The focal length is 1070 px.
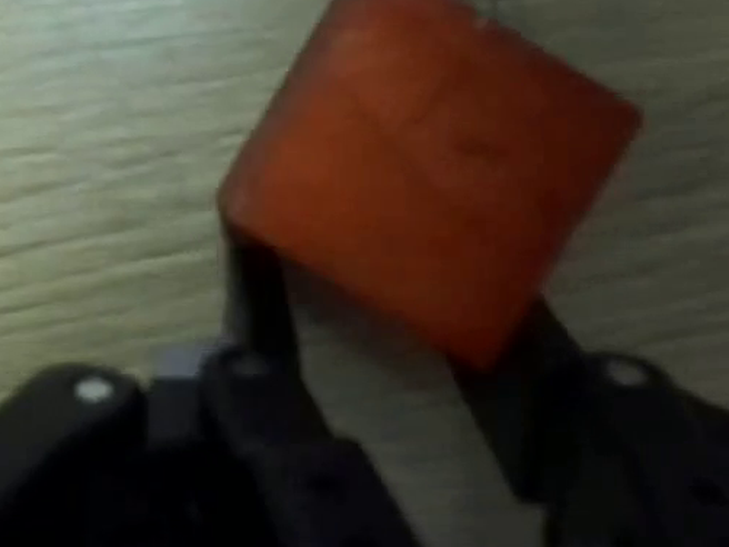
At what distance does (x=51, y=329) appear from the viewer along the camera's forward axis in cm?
16.9

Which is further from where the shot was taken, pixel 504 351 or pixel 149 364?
pixel 149 364

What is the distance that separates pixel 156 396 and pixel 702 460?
59 mm

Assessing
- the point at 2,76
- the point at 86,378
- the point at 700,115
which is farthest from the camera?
the point at 700,115

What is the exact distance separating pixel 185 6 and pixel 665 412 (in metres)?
0.092

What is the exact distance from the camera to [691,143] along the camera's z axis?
0.606ft

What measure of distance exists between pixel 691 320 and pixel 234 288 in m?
0.078

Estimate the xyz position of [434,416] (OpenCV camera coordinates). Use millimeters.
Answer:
(11, 24, 183)

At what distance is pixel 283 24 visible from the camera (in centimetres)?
17.0

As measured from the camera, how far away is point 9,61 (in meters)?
0.162

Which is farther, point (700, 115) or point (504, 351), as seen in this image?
point (700, 115)

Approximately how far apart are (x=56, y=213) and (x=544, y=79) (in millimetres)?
78

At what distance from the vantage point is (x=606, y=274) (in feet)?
0.606

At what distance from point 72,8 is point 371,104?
5.8cm

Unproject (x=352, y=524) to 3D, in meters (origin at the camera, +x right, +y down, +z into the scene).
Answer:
(-0.001, 0.022, 0.095)

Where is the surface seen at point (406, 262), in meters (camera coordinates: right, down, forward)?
(0.005, -0.001, 0.139)

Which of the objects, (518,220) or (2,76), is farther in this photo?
(2,76)

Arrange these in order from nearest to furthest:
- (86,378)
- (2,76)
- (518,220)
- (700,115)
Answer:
1. (86,378)
2. (518,220)
3. (2,76)
4. (700,115)

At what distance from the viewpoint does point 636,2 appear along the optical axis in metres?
0.180

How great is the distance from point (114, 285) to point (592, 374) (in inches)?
3.01

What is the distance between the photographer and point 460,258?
14.0cm

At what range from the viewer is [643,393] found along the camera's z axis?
13.1cm

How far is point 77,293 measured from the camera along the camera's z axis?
0.169 m
